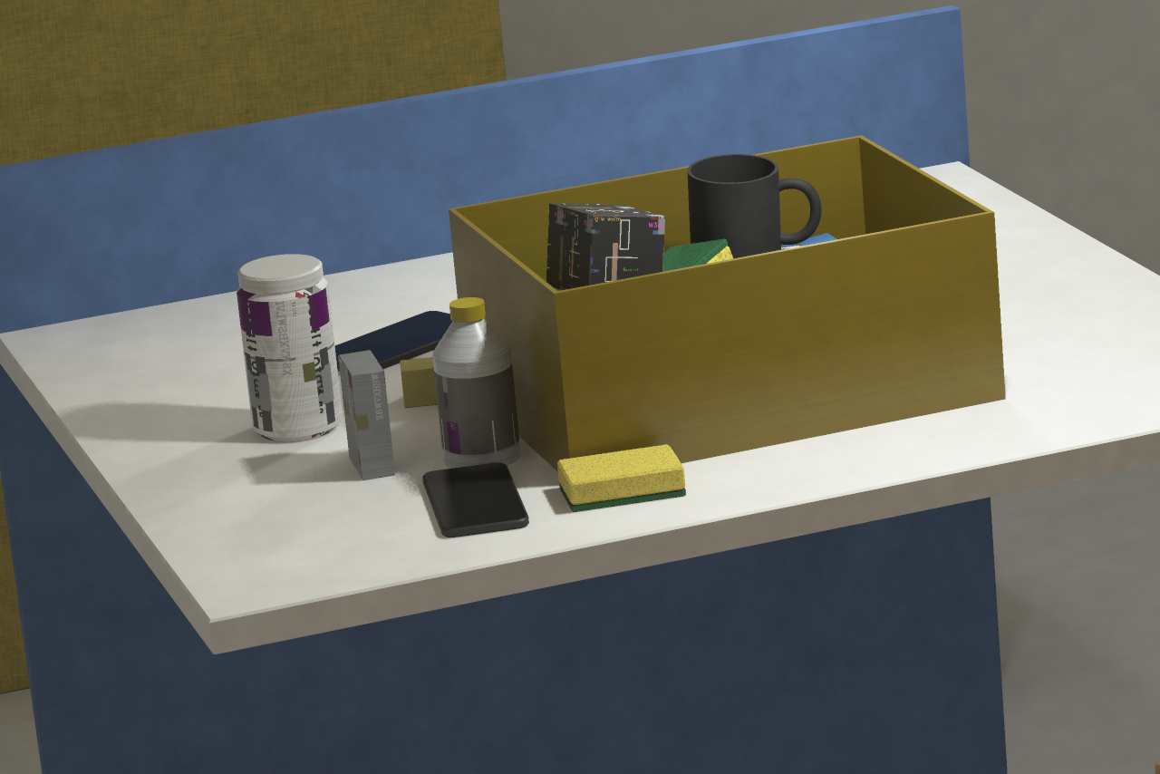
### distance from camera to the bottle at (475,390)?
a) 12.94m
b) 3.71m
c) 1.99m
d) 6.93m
b)

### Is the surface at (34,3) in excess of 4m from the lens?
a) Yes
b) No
a)

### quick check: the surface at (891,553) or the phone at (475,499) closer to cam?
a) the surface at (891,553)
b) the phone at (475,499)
b)

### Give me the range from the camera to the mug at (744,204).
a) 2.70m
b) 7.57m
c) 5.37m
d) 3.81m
d)

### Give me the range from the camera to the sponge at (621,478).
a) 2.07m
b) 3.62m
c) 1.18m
b)

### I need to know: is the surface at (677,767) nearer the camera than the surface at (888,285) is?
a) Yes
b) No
b)

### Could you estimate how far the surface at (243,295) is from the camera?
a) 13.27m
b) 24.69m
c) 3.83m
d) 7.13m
c)

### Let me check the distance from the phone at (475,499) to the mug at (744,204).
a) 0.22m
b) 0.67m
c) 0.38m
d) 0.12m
c)

